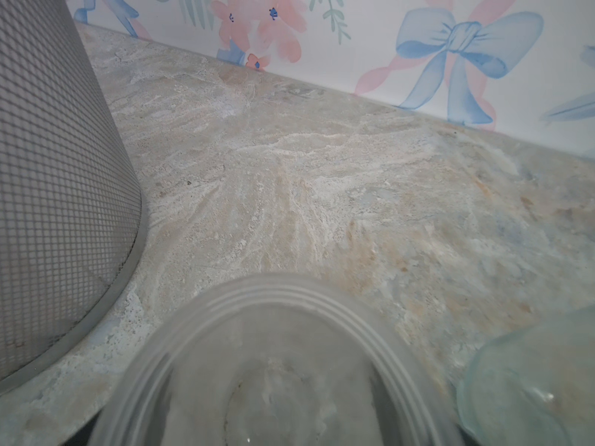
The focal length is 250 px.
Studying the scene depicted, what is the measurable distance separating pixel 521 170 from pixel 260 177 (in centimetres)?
30.8

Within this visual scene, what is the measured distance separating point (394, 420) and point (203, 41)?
508 millimetres

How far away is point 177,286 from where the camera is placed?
0.18 meters

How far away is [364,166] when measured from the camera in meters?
0.29

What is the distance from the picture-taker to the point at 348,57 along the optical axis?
0.37 meters

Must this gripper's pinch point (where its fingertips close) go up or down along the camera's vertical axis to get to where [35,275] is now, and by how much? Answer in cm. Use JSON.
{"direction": "up", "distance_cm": 2.8}

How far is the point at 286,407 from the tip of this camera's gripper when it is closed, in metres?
0.08

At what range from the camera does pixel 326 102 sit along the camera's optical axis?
352 mm

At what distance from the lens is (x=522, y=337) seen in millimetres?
202

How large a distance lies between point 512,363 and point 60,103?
0.30 m

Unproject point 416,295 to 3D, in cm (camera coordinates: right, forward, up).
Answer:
(9.3, 20.9, -5.4)

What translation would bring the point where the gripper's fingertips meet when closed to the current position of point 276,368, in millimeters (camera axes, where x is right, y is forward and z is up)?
(-6, 66, -37)

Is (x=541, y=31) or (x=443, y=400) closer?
(x=443, y=400)

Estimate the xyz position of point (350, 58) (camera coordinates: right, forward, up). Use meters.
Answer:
(0.075, 0.372, 0.224)

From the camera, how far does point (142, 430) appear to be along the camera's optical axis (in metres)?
0.08

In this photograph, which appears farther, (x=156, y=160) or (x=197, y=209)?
(x=156, y=160)

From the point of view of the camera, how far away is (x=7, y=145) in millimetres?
82

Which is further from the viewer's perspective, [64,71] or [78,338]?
[78,338]

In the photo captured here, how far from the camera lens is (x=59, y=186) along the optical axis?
0.349 feet

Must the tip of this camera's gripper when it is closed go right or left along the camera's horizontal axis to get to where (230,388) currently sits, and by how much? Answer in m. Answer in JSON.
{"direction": "left", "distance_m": 0.033}

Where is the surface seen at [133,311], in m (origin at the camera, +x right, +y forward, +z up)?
(-0.116, 0.166, -0.058)

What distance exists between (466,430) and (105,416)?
8.34 inches

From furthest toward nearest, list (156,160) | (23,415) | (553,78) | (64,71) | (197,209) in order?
(553,78) → (156,160) → (197,209) → (23,415) → (64,71)

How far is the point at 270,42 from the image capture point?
1.255ft

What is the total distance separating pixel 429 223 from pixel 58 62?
0.936 ft

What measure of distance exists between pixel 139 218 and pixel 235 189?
89mm

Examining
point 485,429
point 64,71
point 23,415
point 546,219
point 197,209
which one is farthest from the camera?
point 546,219
